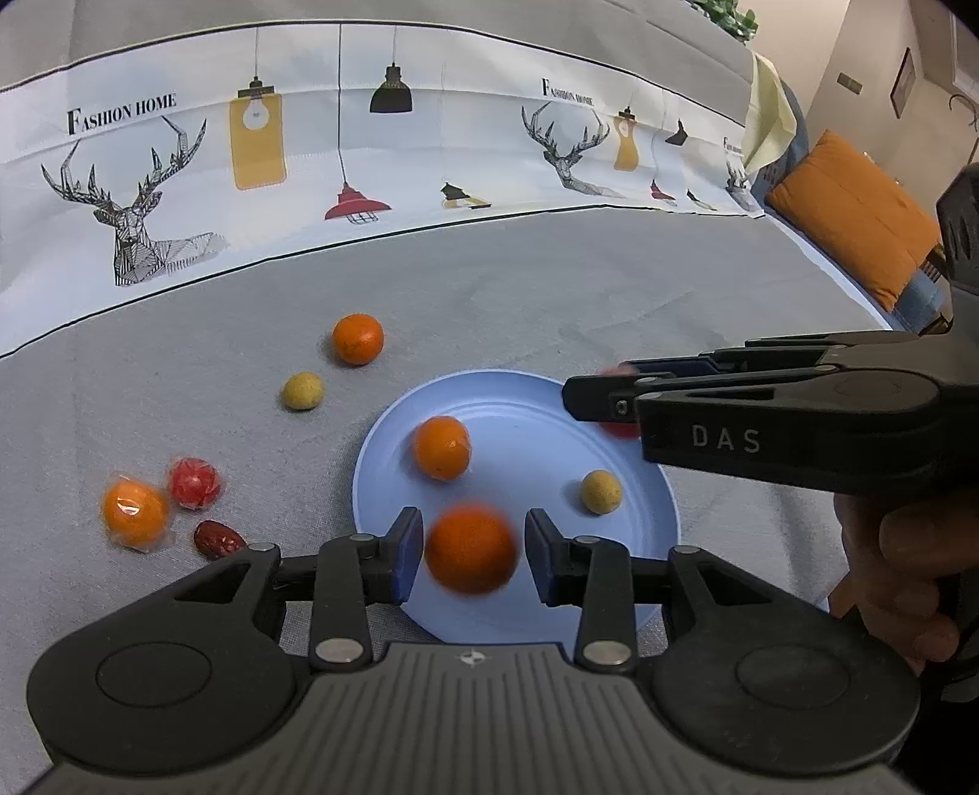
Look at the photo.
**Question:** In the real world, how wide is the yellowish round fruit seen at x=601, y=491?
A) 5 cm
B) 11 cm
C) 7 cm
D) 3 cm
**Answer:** D) 3 cm

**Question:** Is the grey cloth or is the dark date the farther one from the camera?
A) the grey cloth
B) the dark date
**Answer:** A) the grey cloth

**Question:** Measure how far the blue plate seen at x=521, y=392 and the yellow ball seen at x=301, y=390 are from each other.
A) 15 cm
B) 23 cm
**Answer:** A) 15 cm

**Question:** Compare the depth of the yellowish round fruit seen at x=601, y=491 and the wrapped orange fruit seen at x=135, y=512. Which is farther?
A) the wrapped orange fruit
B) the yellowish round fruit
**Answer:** B) the yellowish round fruit

